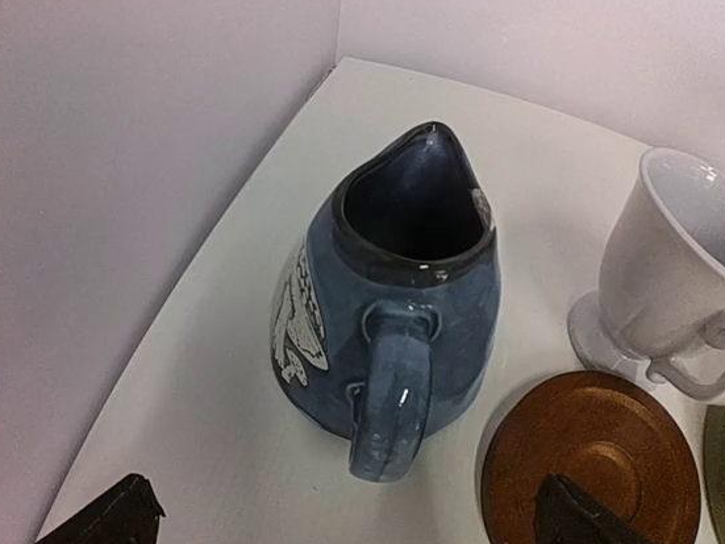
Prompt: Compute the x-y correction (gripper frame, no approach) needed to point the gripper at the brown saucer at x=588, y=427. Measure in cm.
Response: In the gripper frame, pointing the fingers straight at the brown saucer at x=588, y=427 calls for a shift of 10.4 cm to the right and 4.4 cm down.

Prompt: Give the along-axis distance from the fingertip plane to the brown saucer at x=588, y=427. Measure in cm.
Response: It's 6.2 cm.

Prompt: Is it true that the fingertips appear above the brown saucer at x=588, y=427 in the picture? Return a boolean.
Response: False.

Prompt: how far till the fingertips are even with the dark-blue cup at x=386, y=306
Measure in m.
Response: Approx. 0.043 m.

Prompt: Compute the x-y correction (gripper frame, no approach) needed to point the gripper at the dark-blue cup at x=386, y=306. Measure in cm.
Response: Go 1.0 cm to the right and 2.9 cm up.

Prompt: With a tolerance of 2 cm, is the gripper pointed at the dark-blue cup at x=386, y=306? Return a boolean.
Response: false

